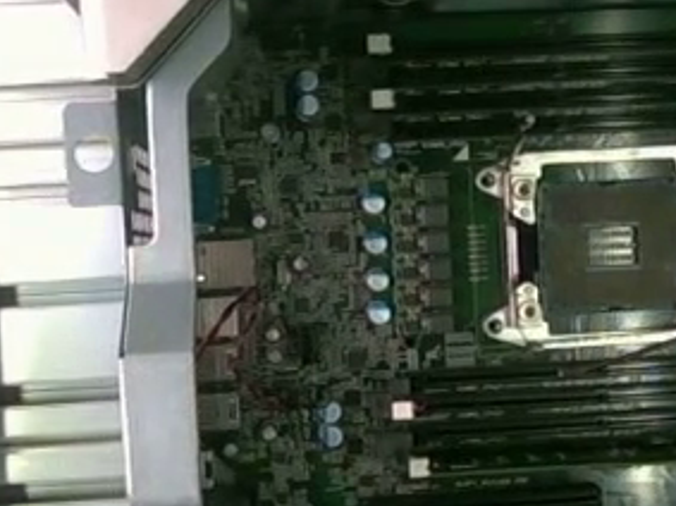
[INFO] lens-to-surface at (244, 130) distance: 35.8 centimetres
[INFO] the surface at (177, 44)/the surface at (58, 387) closer to camera: the surface at (177, 44)
[INFO] the surface at (8, 230) distance from the surface at (244, 130): 10.4 centimetres
[INFO] the surface at (113, 41) depth: 21.1 centimetres
[INFO] distance from camera to the surface at (60, 244): 37.2 centimetres
